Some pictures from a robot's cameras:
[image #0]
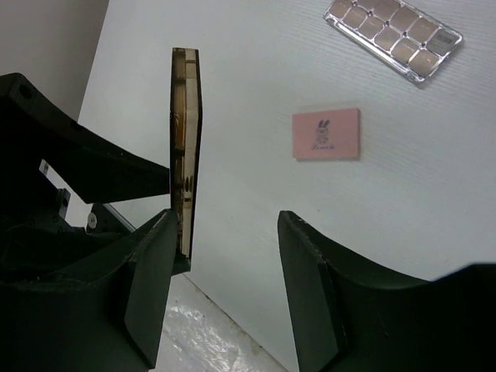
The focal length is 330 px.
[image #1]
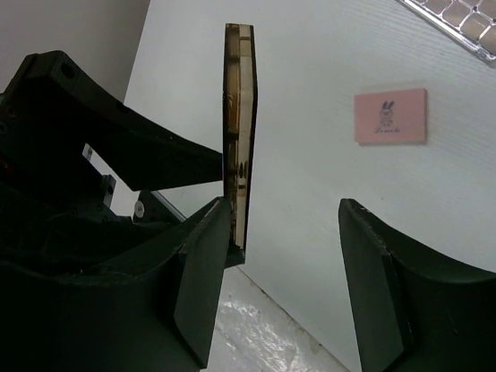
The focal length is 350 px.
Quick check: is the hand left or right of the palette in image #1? Left
